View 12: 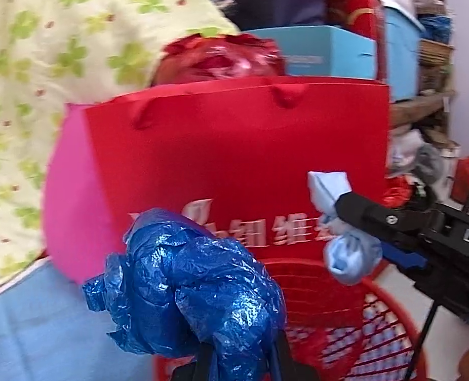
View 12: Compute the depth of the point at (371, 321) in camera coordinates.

Estimated at 28.8 centimeters.

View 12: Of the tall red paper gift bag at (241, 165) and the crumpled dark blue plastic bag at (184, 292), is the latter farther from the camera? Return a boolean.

False

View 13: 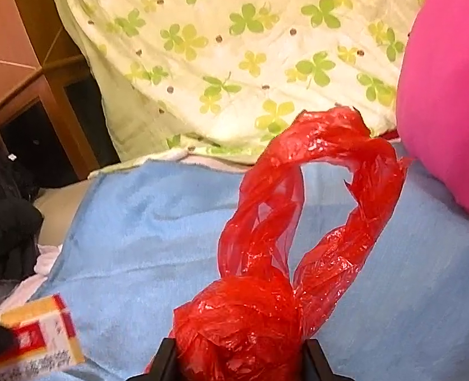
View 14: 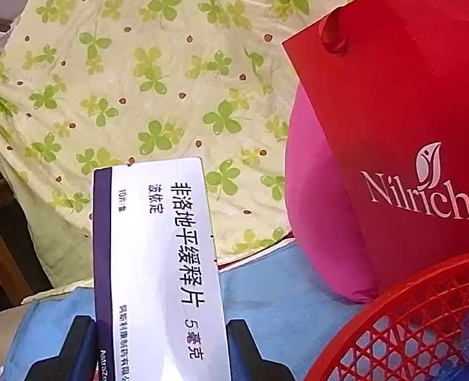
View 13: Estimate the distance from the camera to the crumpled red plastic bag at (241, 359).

Maybe 9.3 centimeters.

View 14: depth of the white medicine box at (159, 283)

11.9 centimeters from the camera.

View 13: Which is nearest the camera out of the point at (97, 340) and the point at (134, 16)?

The nearer one is the point at (97, 340).

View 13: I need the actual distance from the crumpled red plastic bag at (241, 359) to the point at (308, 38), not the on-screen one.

That's roughly 88.2 centimeters.

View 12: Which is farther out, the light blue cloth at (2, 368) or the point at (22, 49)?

My answer is the point at (22, 49).

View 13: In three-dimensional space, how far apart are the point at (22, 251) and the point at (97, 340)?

Approximately 46.9 centimeters.

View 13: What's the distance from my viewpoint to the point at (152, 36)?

About 93.3 centimeters from the camera.

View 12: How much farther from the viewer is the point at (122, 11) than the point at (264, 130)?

28.9 centimeters.

